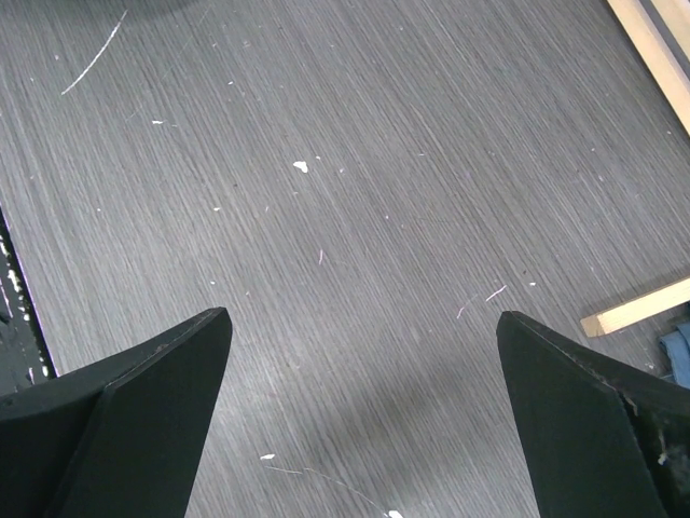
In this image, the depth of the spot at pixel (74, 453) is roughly 75 mm.
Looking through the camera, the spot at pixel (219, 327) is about 144 mm away.
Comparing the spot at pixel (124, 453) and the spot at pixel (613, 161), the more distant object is the spot at pixel (613, 161).
